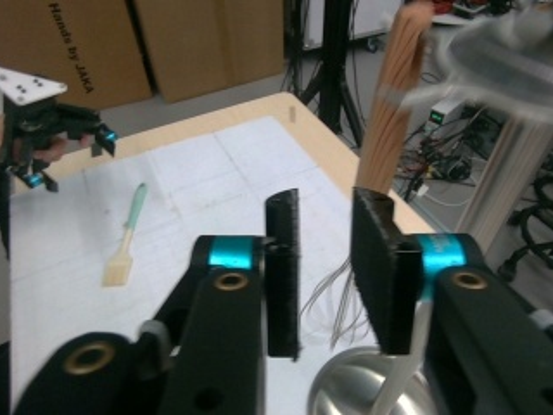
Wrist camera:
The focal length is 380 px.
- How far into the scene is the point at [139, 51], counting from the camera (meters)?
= 1.936
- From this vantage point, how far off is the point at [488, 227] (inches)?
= 6.7
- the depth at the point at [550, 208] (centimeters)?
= 133.8
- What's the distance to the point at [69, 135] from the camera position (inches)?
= 21.4
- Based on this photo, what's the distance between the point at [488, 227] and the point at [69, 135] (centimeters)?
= 55.4
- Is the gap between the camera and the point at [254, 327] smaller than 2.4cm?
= No.
